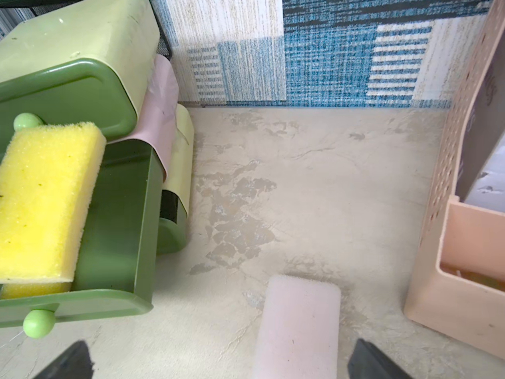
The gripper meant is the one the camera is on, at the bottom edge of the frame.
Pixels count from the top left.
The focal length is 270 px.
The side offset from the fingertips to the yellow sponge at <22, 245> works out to 132 millimetres left.
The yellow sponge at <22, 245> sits 177 millimetres from the camera.
